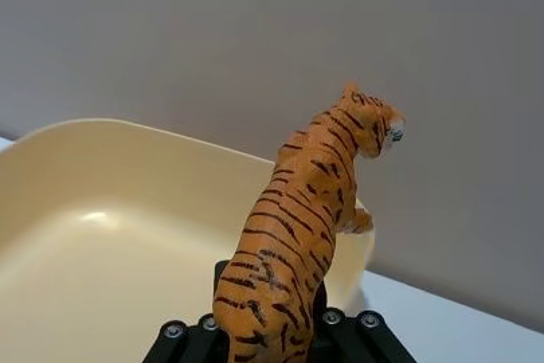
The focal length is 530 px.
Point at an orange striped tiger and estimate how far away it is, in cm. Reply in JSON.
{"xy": [276, 270], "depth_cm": 14.4}
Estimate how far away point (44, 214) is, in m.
0.388
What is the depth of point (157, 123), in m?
0.404
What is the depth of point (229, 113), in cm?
36.6
